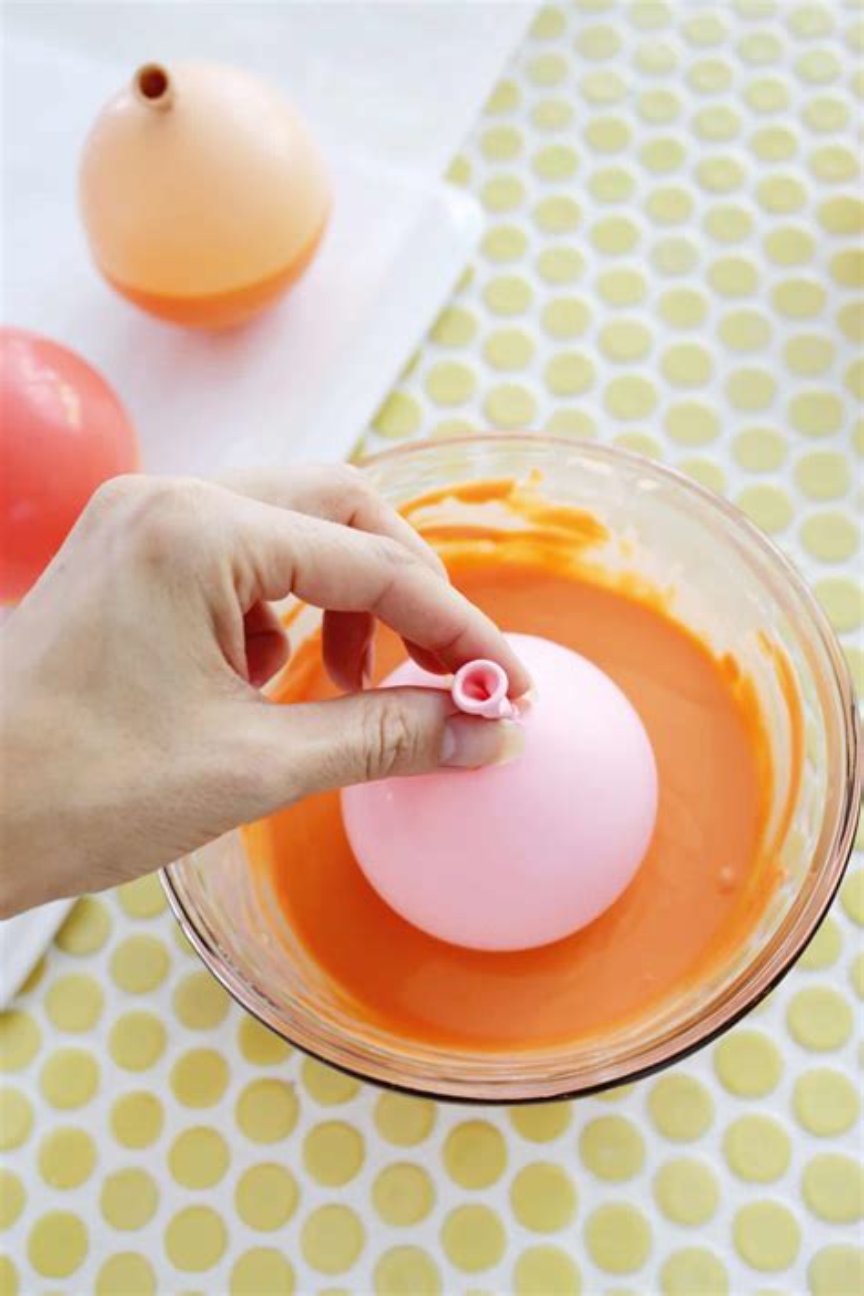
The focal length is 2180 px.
From where this photo was taken, how far away is the orange chocolate-coated balloon at [201, 194]?
Answer:
roughly 68.3 centimeters
What distance separates the glass mixing bowl from the camera?
Answer:
roughly 65.8 centimeters
Which is nearer in depth, the spot at [722, 385] or the pink balloon at [516, 813]?
Answer:
the pink balloon at [516, 813]
For this image, determine the depth of the spot at [529, 489].
Answer:
roughly 66.6 centimeters
how far away is the spot at [493, 299] from the camera in this shot
Answer:
roughly 73.1 centimeters
How much distance separates the camera from the spot at [686, 130]?
Answer:
roughly 74.7 centimeters
